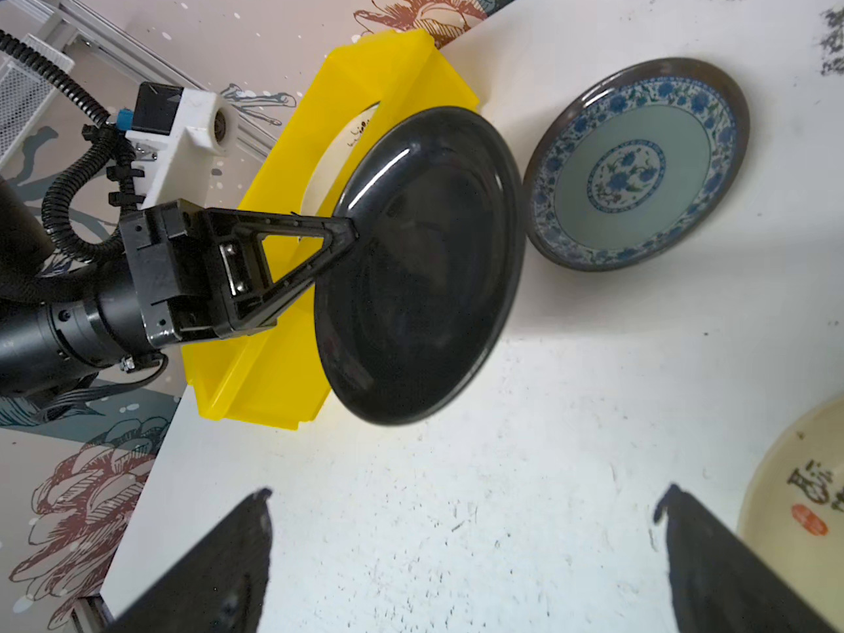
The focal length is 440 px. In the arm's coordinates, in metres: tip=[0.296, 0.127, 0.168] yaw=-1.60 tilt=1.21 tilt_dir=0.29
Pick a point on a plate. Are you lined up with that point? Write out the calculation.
Plate: pixel (421, 263)
Going straight down, the gripper lands at: (701, 567)
Error right in the picture ≈ -0.075 m
Error up in the picture ≈ 0.126 m
Picture right, in the arm's axes = (cos(yaw), sin(yaw)) = (cos(-1.60), sin(-1.60)) = (-0.029, -1.000)
Picture up, in the arm's axes = (-sin(yaw), cos(yaw)) = (1.000, -0.029)
Move = error right · picture right + error up · picture up = -0.075 · (-0.029, -1.000) + 0.126 · (1.000, -0.029) = (0.128, 0.071) m
Target = tip + move = (0.296, 0.127) + (0.128, 0.071) = (0.424, 0.198) m
Length of the move = √(0.128² + 0.071²) = 0.146 m
Lined up (within 0.02 m)? 0.146 ≥ 0.02, so no
